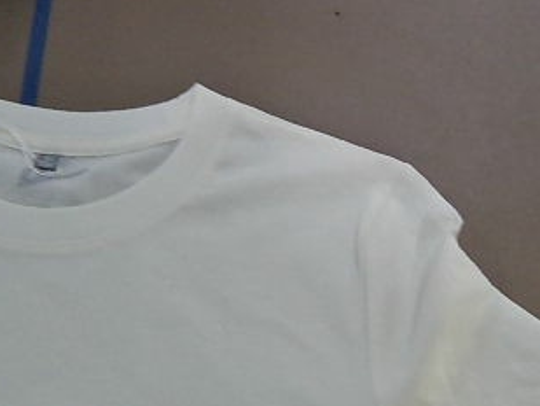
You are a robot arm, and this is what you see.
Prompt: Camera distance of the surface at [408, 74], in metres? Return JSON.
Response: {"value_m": 0.495}

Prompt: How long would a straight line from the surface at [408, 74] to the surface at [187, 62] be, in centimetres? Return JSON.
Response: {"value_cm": 13.7}

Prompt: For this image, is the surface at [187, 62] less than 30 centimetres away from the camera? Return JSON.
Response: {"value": false}

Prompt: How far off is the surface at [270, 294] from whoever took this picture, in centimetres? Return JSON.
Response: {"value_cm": 45.6}

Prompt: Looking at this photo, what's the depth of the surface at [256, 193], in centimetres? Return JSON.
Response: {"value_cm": 47.5}

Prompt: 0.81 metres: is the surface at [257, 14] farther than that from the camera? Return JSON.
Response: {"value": false}

